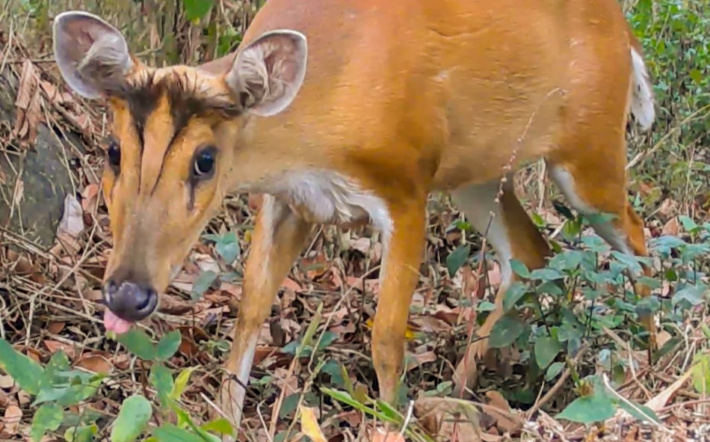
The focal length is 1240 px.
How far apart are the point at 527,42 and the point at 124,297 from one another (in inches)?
87.5

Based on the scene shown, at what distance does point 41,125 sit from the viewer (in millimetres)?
5599

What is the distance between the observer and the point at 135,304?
3409 millimetres

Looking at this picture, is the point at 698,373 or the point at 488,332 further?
the point at 488,332

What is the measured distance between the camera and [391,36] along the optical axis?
14.7 feet

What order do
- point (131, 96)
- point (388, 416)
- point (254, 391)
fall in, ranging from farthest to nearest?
1. point (254, 391)
2. point (131, 96)
3. point (388, 416)

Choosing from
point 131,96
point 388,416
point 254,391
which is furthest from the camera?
point 254,391

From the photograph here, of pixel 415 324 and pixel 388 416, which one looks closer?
pixel 388 416

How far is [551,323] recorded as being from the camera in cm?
429

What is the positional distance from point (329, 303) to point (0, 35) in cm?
189

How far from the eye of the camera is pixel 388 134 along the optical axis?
435 centimetres

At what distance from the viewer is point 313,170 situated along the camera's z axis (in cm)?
429

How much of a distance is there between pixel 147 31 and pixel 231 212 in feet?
3.28

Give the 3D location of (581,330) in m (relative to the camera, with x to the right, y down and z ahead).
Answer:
(0.75, 0.37, 4.17)

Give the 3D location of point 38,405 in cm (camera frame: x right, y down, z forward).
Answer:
(-106, 62, 409)

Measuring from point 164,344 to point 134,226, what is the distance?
0.54 meters

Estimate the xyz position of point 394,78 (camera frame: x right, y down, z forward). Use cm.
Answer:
(14, -51, 443)

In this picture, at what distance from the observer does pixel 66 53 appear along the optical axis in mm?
3797

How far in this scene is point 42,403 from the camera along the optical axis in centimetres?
348

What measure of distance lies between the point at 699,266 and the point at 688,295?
3.52ft

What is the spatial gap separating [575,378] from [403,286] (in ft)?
2.83

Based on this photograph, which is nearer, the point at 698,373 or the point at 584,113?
the point at 698,373

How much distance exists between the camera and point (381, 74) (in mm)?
4400
